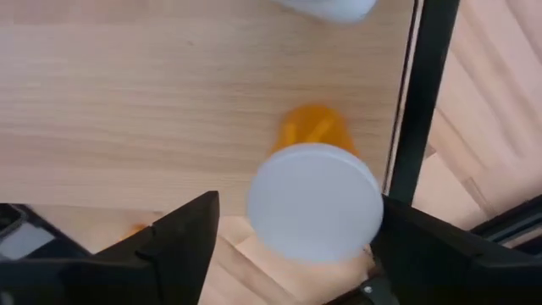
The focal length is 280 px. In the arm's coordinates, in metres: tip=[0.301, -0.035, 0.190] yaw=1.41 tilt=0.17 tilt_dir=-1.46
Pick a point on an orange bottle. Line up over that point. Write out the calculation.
Orange bottle: at (315, 199)
Spot straight below the gripper: (295, 200)
Offset right in the picture ≈ 0.007 m
Offset up in the picture ≈ 0.013 m
Picture right, in the arm's axes = (cos(yaw), sin(yaw)) = (cos(1.41), sin(1.41)) = (0.160, 0.987)
Picture up, in the arm's axes = (-sin(yaw), cos(yaw)) = (-0.987, 0.160)
Move = offset right × picture right + offset up × picture up = 0.007 × (0.160, 0.987) + 0.013 × (-0.987, 0.160) = (-0.012, 0.009) m
Target = tip + move = (0.301, -0.035) + (-0.012, 0.009) = (0.289, -0.026) m
Length of the move = √((-0.012)² + 0.009²) = 0.015 m
Lined up before the move (within 0.02 m)? 0.015 < 0.02, so yes
